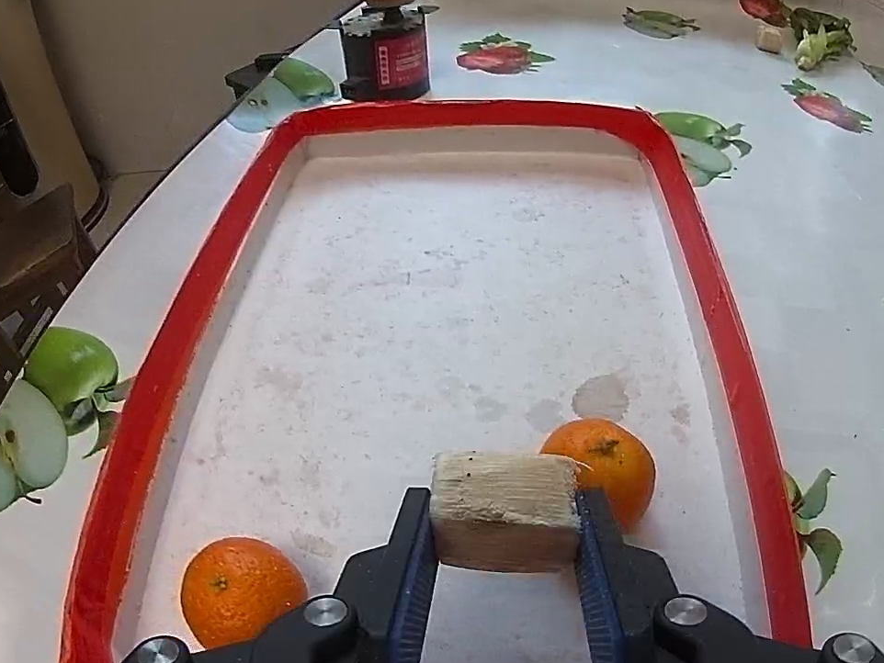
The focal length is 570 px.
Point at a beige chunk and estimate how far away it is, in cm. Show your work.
Position in the image: (503, 511)
Endpoints: (430, 511), (576, 511)
Apparent size = 576 - 430 = 146 px
Actual size ≈ 2.9 cm
Distance from the camera = focal length · actual size / apparent size = 570 · 2.9 / 146 = 11.3 cm
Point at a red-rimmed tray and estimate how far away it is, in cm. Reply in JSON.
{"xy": [119, 524], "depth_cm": 14.6}
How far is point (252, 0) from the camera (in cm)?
121.8
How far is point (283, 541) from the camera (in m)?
0.164
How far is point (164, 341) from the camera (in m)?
0.182
